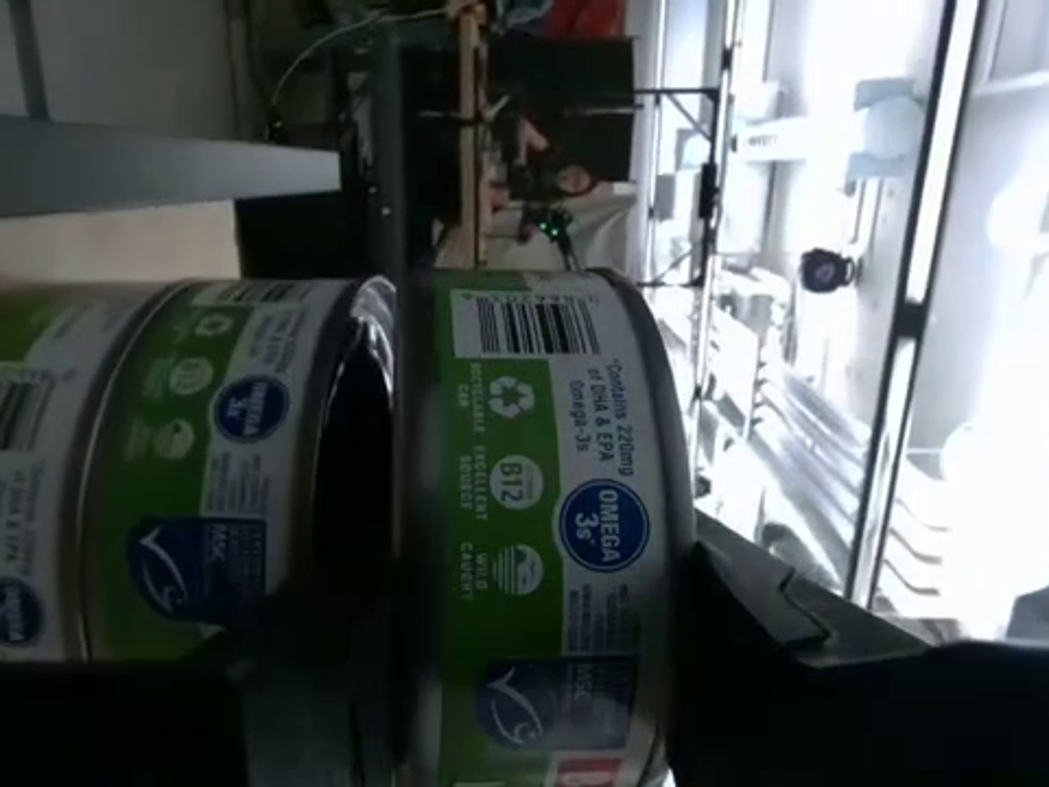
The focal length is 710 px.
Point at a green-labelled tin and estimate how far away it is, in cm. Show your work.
Pixel: (547, 525)
Edge pixels: (398, 529), (691, 529)
Apparent size = 691 − 398 = 293 px
Actual size ≈ 3.4 cm
Depth = focal length × actual size / apparent size = 710 × 3.4 / 293 = 8.2 cm
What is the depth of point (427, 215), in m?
3.004
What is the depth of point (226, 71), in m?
2.528
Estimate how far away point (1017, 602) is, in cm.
240.9
